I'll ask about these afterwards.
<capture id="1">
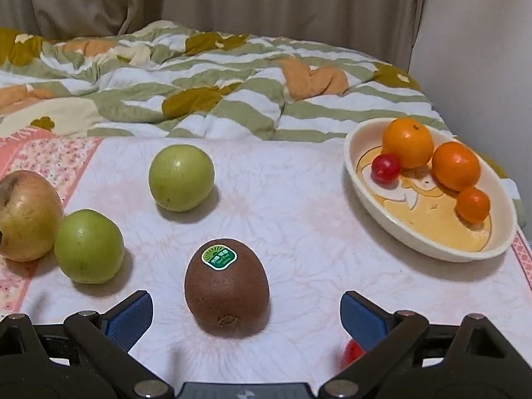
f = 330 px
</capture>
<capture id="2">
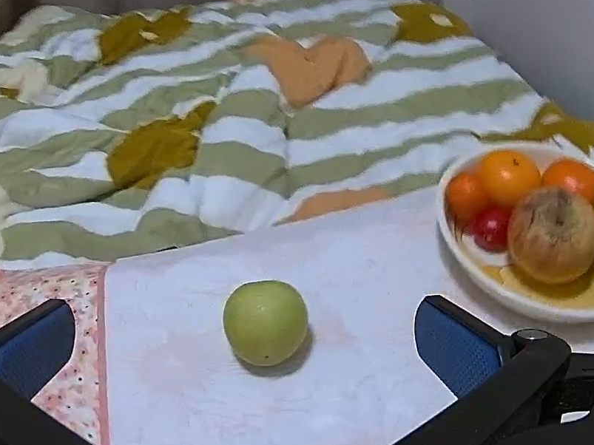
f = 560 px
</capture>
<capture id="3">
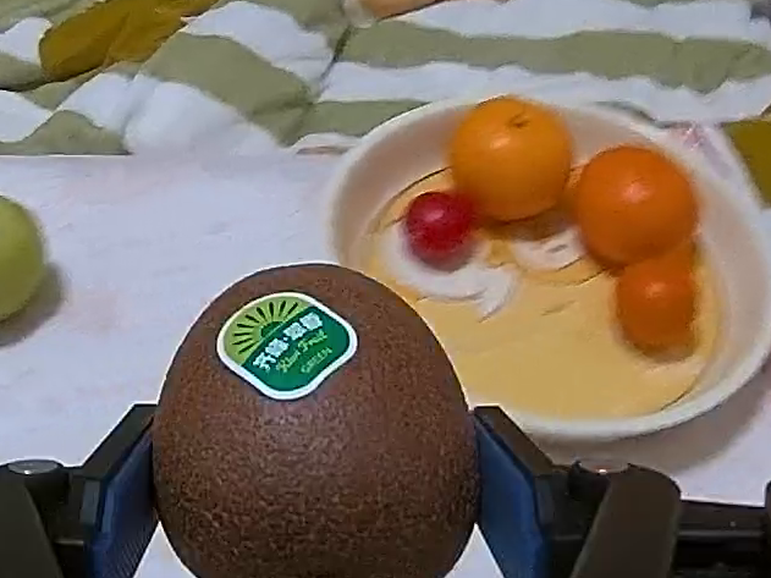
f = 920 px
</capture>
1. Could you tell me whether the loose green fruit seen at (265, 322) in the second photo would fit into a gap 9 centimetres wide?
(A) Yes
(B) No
A
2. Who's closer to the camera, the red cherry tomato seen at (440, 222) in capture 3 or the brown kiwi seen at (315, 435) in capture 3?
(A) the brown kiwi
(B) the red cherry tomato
A
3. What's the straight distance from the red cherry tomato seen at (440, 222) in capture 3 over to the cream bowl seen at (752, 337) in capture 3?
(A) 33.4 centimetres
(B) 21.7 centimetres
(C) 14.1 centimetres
C
